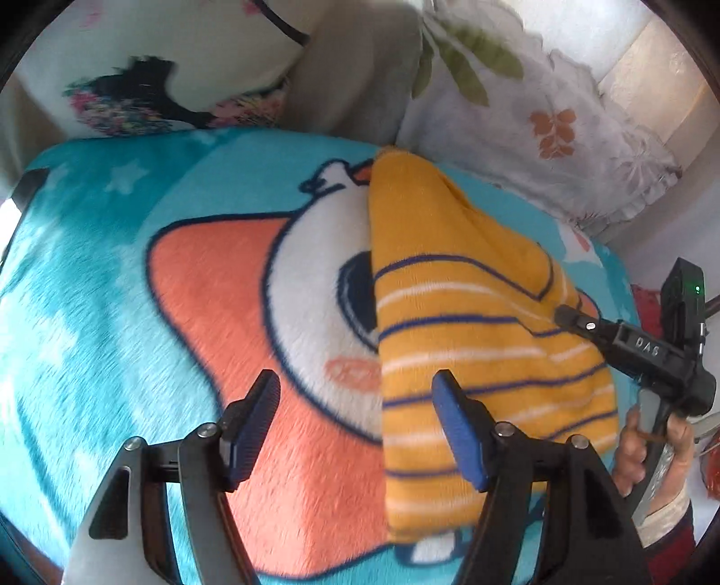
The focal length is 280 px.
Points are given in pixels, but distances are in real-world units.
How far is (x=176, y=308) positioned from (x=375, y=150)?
0.263m

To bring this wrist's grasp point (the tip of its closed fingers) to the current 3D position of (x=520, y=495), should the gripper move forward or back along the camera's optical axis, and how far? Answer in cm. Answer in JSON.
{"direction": "back", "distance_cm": 8.5}

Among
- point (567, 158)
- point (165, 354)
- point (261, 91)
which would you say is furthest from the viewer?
point (567, 158)

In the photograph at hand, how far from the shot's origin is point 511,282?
0.639ft

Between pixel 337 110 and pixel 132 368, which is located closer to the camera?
pixel 132 368

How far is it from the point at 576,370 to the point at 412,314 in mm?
157

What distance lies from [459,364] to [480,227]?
139mm

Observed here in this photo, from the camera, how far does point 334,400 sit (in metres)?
0.178

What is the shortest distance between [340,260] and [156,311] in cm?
15.0

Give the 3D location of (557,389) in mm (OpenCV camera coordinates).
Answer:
(154, 68, 163)

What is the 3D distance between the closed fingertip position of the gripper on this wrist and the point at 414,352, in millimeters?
43

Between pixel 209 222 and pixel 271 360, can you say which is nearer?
pixel 271 360

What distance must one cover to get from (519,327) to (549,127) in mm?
233

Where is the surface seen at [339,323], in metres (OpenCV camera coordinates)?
(-0.012, 0.017, 0.199)

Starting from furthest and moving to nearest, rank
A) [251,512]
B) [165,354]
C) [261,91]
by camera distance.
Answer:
[261,91]
[165,354]
[251,512]

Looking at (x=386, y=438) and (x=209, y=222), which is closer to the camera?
(x=386, y=438)

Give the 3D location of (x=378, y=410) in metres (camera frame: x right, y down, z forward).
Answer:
(0.016, 0.077, 0.182)

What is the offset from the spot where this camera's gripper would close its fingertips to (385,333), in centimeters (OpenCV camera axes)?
(1.9, -1.4, 4.2)

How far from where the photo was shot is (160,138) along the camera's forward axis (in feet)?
0.700

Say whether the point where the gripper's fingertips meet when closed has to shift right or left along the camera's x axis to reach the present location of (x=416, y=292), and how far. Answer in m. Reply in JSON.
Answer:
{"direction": "right", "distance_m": 0.038}

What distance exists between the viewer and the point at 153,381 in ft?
0.486

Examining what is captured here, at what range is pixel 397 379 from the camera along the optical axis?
0.516 feet

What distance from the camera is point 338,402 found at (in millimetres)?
178

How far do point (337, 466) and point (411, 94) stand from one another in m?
0.341

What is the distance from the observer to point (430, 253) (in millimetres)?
179

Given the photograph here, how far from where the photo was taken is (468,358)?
151 millimetres

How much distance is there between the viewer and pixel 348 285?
211mm
